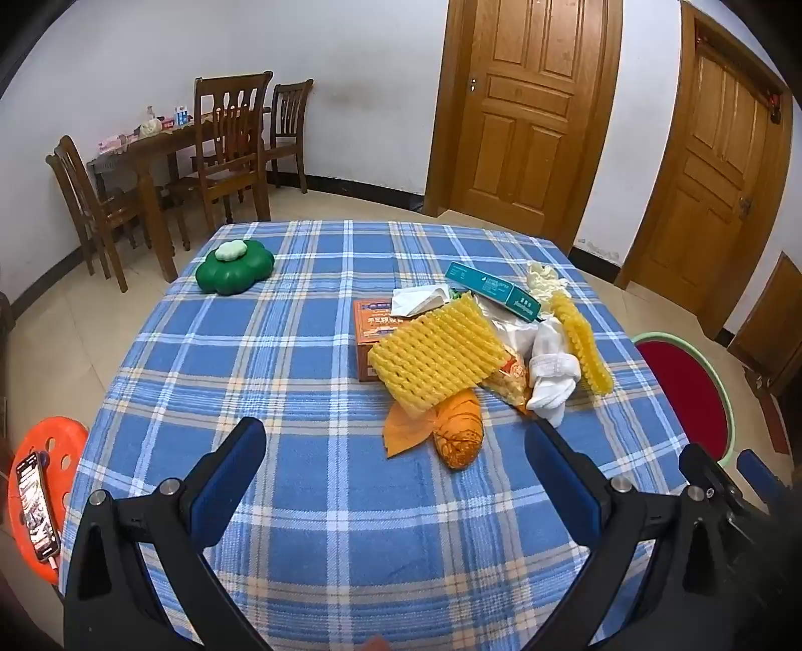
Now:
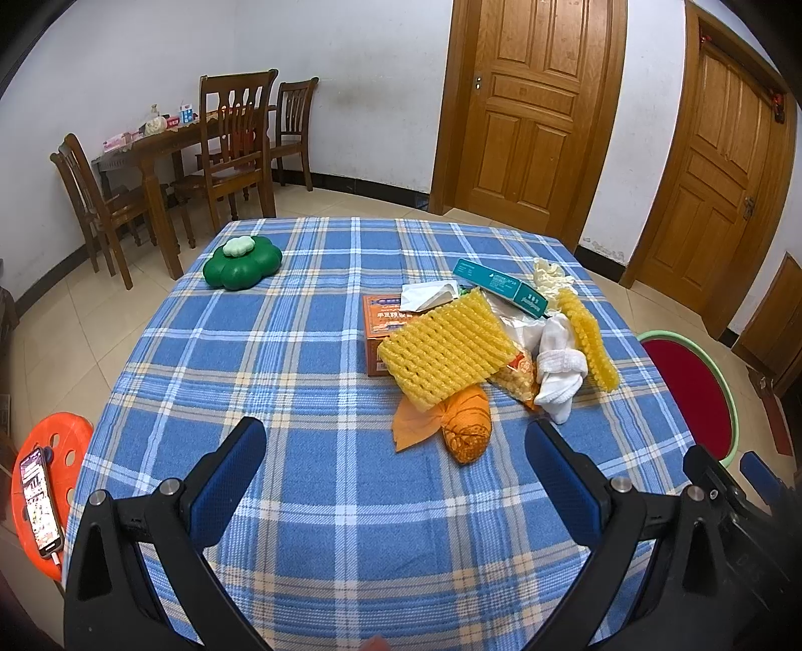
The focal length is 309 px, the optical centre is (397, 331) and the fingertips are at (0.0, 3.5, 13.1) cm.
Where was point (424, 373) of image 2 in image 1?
[414, 379]
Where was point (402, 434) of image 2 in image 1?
[393, 439]
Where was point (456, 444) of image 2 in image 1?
[448, 450]
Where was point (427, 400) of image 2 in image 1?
[417, 405]
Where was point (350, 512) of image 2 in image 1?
[341, 518]
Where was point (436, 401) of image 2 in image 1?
[427, 407]
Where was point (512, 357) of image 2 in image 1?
[503, 362]
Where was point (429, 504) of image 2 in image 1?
[421, 510]
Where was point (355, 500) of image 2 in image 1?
[347, 505]
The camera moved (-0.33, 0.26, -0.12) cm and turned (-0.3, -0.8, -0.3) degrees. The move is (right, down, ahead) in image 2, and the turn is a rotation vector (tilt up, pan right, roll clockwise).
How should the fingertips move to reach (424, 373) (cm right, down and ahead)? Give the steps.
In image 1: (414, 379)
Lens distortion: small
With the camera's turn undone = (414, 379) rotated by (0.3, 0.8, 0.3) degrees = (418, 377)
Shift in x = 418 − 424 = -6 px, too small to triangulate
Depth by eye ≈ 19.1 cm
Right of the camera = (x − centre x) × depth ÷ focal length = (424 − 397) × 19.1 ÷ 309 = 1.7 cm
Down from the camera = (y − centre y) × depth ÷ focal length = (373 − 331) × 19.1 ÷ 309 = 2.6 cm
Offset = (right, down, depth) − fingertips = (1.7, 2.6, 19.1) − (0.0, 3.5, 13.1) = (1.7, -0.9, 6.0) cm
Between the fingers? no
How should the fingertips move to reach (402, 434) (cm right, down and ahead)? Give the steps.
In image 1: (393, 439)
Lens distortion: small
With the camera's turn undone = (393, 439) rotated by (0.3, 0.8, 0.3) degrees = (397, 437)
Shift in x = 397 − 402 = -5 px, too small to triangulate
Depth by eye ≈ 19.6 cm
Right of the camera ≈ 0.4 cm
Down from the camera ≈ 6.8 cm
Offset = (right, down, depth) − fingertips = (0.4, 6.8, 19.6) − (0.0, 3.5, 13.1) = (0.4, 3.3, 6.5) cm
Between the fingers? no
